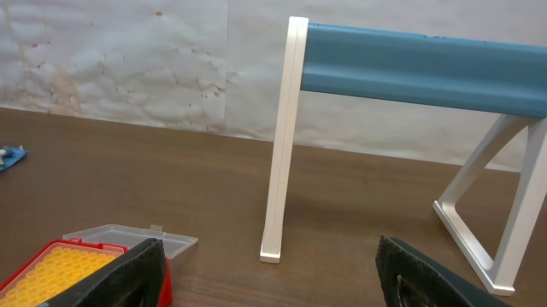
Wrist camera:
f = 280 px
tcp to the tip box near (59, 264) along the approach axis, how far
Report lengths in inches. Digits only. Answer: 4.2
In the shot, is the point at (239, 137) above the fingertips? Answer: Yes
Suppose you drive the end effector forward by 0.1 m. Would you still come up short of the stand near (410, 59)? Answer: Yes
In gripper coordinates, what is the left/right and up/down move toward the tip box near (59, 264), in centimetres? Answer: left: 20.5, then down: 14.4
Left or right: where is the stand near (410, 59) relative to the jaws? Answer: right
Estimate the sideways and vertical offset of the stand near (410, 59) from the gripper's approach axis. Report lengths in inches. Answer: right: 5.6, then up: 0.9
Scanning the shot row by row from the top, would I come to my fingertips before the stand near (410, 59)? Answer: No
